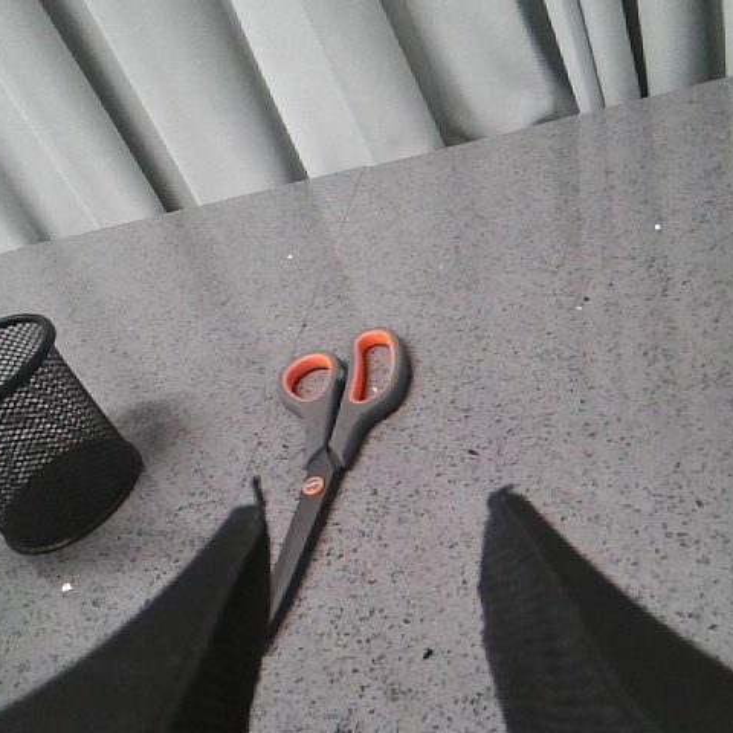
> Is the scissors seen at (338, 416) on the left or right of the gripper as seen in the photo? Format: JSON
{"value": "left"}
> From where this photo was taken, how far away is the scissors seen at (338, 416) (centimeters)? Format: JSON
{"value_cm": 39.1}
